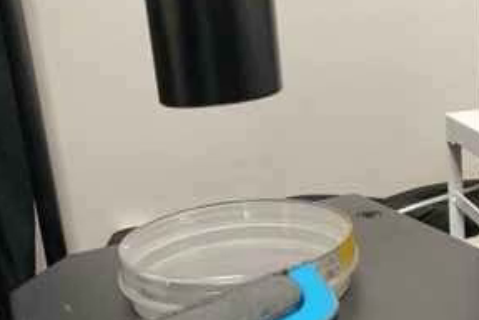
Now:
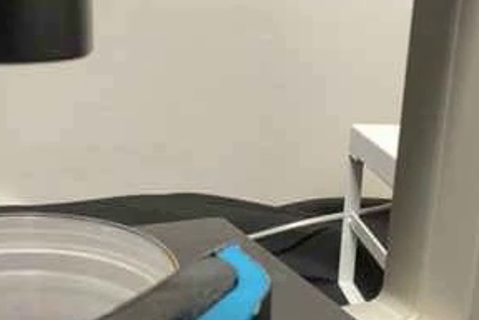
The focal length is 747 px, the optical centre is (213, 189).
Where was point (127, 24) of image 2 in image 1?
hidden
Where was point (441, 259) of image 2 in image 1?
out of view
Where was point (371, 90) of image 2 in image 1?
[463, 82]
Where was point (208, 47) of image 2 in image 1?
[306, 64]
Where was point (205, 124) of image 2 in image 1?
[311, 133]
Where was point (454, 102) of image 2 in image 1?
out of view
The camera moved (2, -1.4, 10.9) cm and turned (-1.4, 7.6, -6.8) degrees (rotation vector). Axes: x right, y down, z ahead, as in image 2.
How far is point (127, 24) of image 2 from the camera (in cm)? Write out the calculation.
Match in image 1: hidden, so can't triangulate
Estimated depth ≈ 93.1 cm
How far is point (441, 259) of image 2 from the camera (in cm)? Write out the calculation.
Match in image 1: out of view, so can't triangulate
Estimated depth ≈ 23.1 cm
